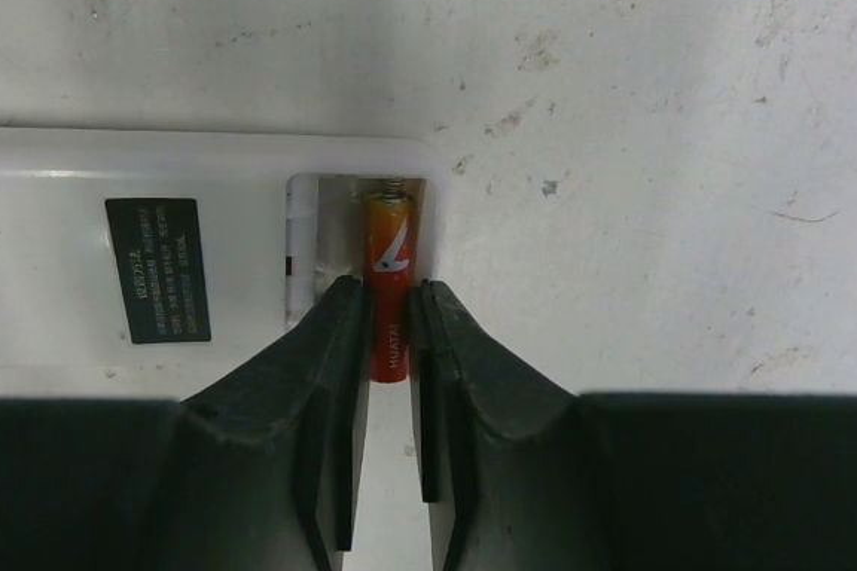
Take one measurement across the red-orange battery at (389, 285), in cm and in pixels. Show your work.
Physical size ≈ 4.6 cm
Edges: (389, 180), (389, 381)
Size in pixels = 381 − 180 = 201 px
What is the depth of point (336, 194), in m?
0.135
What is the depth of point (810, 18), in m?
0.137
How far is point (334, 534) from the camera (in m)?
0.092
